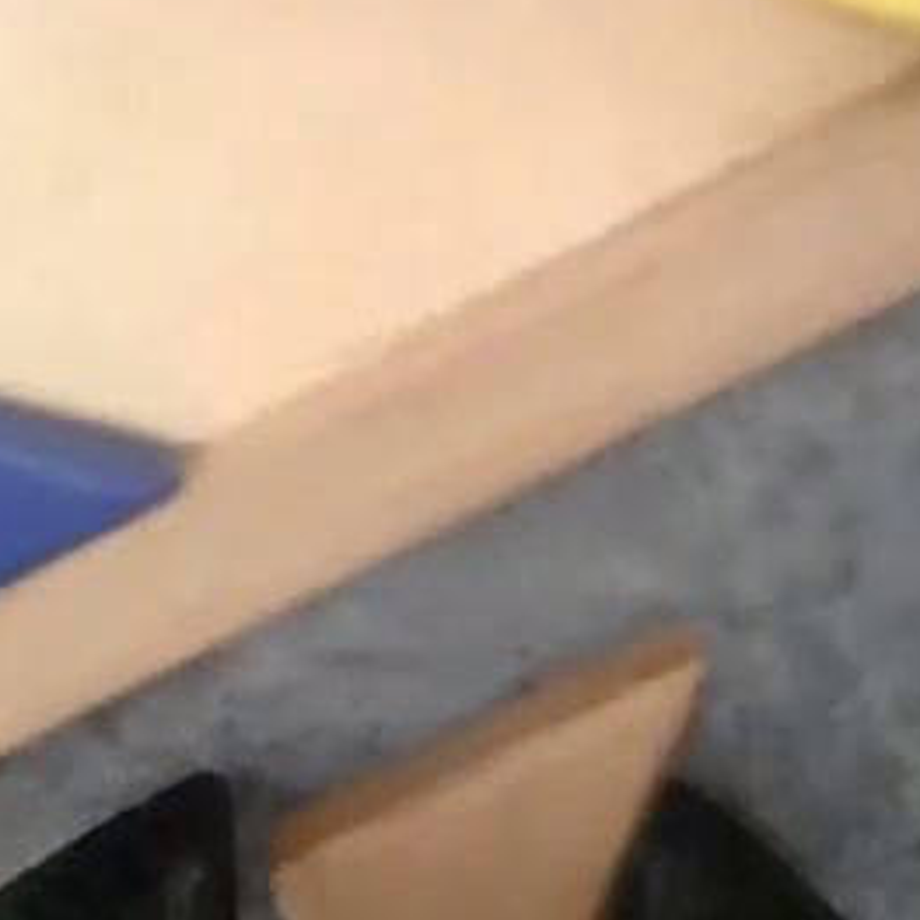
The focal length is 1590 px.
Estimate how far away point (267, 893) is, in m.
0.123
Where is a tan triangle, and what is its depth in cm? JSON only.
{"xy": [446, 883], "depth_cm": 11.6}
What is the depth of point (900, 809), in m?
0.122
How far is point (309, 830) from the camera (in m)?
0.116
